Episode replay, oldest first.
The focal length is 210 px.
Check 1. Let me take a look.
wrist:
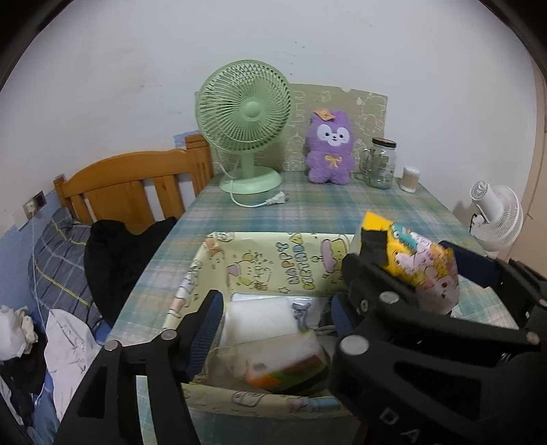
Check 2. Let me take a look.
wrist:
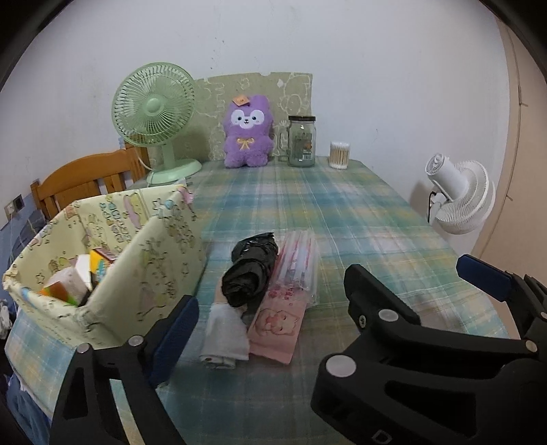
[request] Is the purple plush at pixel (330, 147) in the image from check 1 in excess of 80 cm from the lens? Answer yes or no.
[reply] no
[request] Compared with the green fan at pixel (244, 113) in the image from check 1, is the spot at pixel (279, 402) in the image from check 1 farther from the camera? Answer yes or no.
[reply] no
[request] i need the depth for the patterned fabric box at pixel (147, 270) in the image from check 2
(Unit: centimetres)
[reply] 11.6
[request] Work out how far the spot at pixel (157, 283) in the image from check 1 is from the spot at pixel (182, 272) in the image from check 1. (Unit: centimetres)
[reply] 4.4
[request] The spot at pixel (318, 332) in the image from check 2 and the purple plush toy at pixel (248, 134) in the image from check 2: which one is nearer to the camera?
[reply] spot at pixel (318, 332) in the image from check 2
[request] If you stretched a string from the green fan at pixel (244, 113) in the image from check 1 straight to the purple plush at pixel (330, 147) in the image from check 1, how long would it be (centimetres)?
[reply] 25.2
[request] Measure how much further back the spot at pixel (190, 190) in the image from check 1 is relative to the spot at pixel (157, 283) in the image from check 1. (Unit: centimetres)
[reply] 40.6
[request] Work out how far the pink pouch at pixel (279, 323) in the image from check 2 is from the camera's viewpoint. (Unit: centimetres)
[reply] 16.2
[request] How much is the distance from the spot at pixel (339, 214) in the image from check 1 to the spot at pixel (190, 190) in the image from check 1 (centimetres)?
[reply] 52.2
